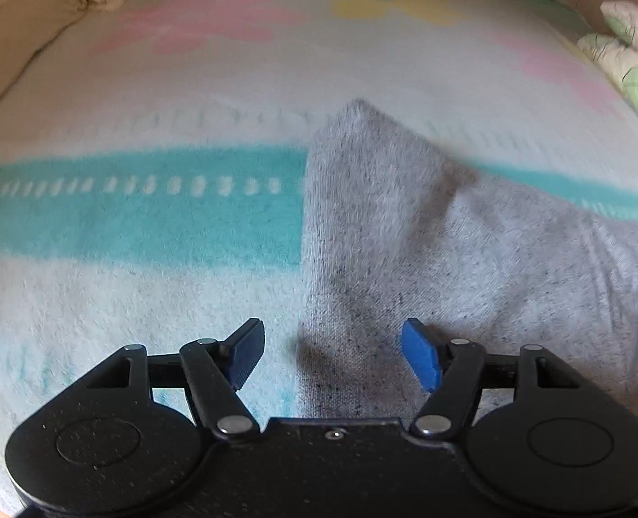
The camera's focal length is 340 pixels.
Relative to the camera, the spot at (x=512, y=319) sits at a depth of 17.3cm.
The estimated depth of the spot at (x=136, y=79) from the camera is 26.9cm.
Judging by eye, the spot at (x=177, y=7) is 35.9cm from the camera.
As the crow flies, the spot at (x=407, y=67) to the spot at (x=256, y=90) is 17.7cm.
